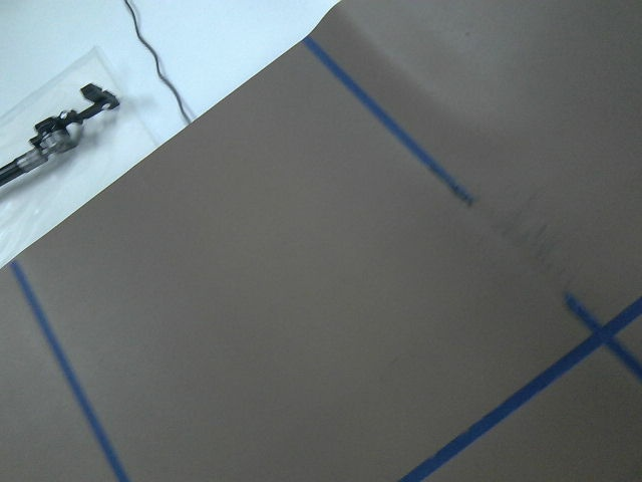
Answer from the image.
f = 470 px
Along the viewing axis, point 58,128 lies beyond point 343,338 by 13.6 cm.
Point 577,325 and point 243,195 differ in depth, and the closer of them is point 577,325.
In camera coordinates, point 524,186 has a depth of 39.1 cm.
